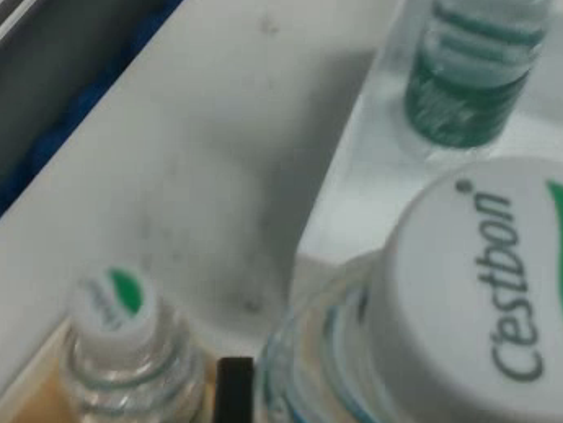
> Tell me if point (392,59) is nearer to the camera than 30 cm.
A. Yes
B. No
B
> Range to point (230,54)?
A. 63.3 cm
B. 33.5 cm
A
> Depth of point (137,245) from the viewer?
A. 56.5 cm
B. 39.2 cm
A
